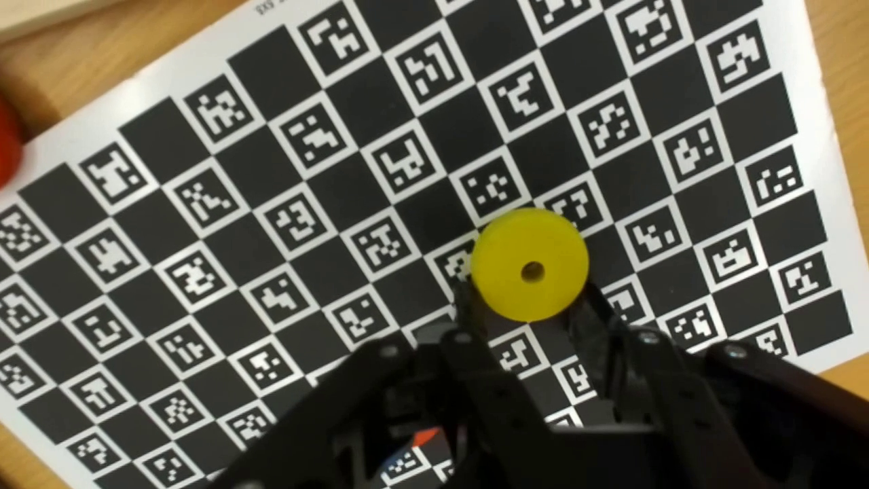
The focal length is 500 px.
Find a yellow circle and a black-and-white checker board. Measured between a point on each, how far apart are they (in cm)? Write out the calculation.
Yellow circle: pixel (529, 257), depth ~ 14.9 cm
Black-and-white checker board: pixel (246, 212), depth ~ 15.8 cm
Offset across the image ~ 8.9 cm
Depth offset = 15.8 - 14.9 = 0.9 cm
Distance = sqrt(offset across the image**2 + depth offset**2) = sqrt(8.9**2 + 0.9**2) = 8.9 cm
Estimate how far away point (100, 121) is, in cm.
14.7
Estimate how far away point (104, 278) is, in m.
0.165
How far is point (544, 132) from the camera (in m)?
0.151
